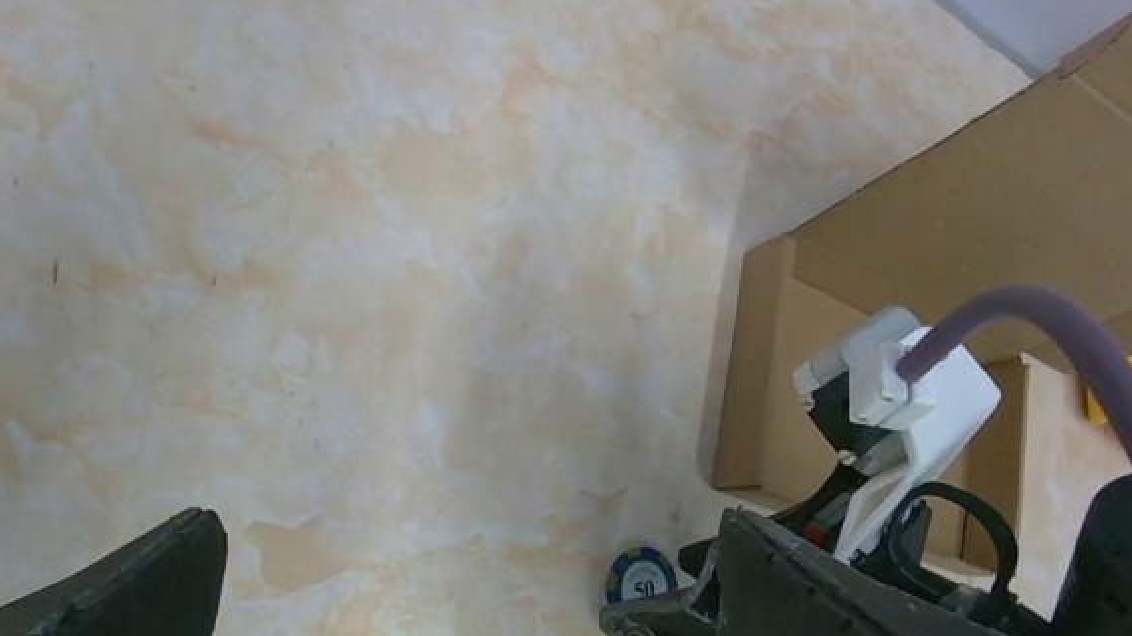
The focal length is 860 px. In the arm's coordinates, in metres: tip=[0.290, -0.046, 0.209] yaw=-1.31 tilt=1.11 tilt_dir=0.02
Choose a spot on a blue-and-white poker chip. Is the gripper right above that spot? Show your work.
Blue-and-white poker chip: at (643, 571)
Going straight down, the gripper lands at: (240, 560)
Offset right in the image ≈ 0.186 m
Offset up in the image ≈ -0.003 m
Image right, in the arm's axes = (cos(yaw), sin(yaw)) = (cos(-1.31), sin(-1.31)) = (0.258, -0.966)
Image up, in the arm's axes = (-sin(yaw), cos(yaw)) = (0.966, 0.258)
Move = offset right * image right + offset up * image up = 0.186 * (0.258, -0.966) + (-0.003) * (0.966, 0.258) = (0.045, -0.180) m
New position = tip + move = (0.290, -0.046) + (0.045, -0.180) = (0.335, -0.226) m
Length of the move = sqrt(0.045^2 + (-0.180)^2) = 0.186 m
Lined up (within 0.02 m)? 0.186 >= 0.02, so no
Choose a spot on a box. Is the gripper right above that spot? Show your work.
Box: at (1105, 193)
Going straight down, the gripper lands at: (240, 560)
Offset right in the image ≈ 0.345 m
Offset up in the image ≈ 0.163 m
Image right, in the arm's axes = (cos(yaw), sin(yaw)) = (cos(-1.31), sin(-1.31)) = (0.258, -0.966)
Image up, in the arm's axes = (-sin(yaw), cos(yaw)) = (0.966, 0.258)
Move = offset right * image right + offset up * image up = 0.345 * (0.258, -0.966) + 0.163 * (0.966, 0.258) = (0.246, -0.291) m
New position = tip + move = (0.290, -0.046) + (0.246, -0.291) = (0.536, -0.337) m
Length of the move = sqrt(0.246^2 + (-0.291)^2) = 0.381 m
Lined up (within 0.02 m)? 0.381 >= 0.02, so no
